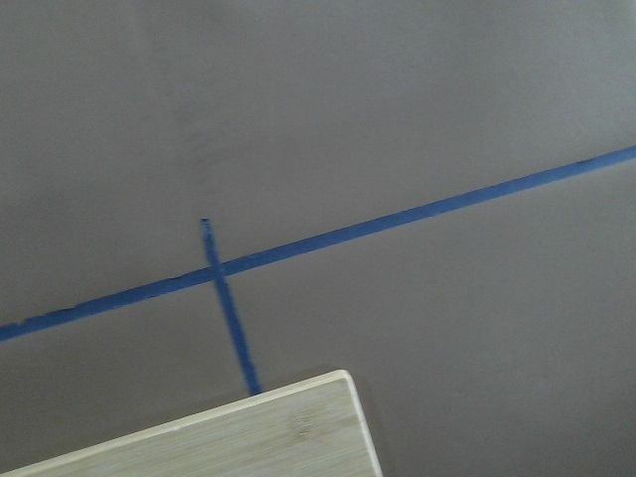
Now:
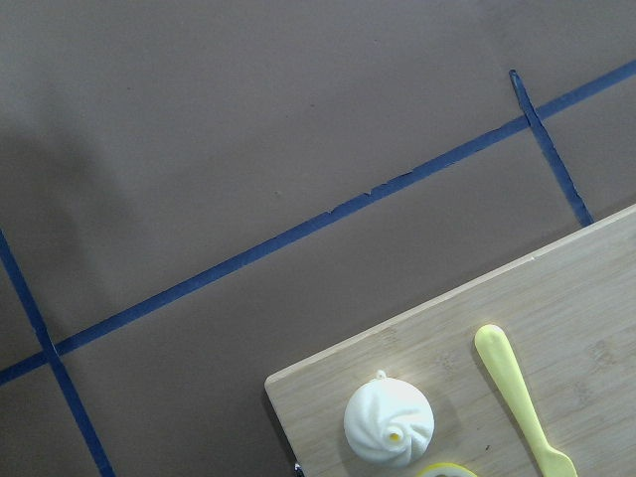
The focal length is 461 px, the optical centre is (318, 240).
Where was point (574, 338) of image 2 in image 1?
out of view
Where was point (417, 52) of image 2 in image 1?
[107, 180]
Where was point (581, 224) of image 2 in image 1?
[249, 392]
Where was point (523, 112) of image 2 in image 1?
[208, 265]
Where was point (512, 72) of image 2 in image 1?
[204, 220]
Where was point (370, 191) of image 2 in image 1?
[23, 321]
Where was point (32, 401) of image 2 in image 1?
out of view
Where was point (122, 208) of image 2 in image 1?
out of view
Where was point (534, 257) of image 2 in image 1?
[177, 427]
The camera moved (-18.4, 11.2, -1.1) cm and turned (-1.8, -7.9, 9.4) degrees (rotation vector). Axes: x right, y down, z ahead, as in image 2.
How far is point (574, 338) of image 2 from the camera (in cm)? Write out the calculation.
In image 1: out of view, so can't triangulate
Depth by eye ≈ 32.5 cm
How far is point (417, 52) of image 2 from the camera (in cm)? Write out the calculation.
In image 1: (107, 180)
Lens distortion: small
Corrected for the turn = (107, 180) rotated by (1.8, 7.9, -9.4) degrees = (171, 197)
Shift in x = 171 − 417 = -246 px
Pixels from centre = 171 − 318 = -147 px
Depth = (focal length × move right − pixels from centre × move ahead) / shift = (461 × (-18.4) − (-147) × (-1.1)) / (-246) = (-8482.4 − 161.7) / (-246) = -8644.1 / (-246) = 35.1 cm
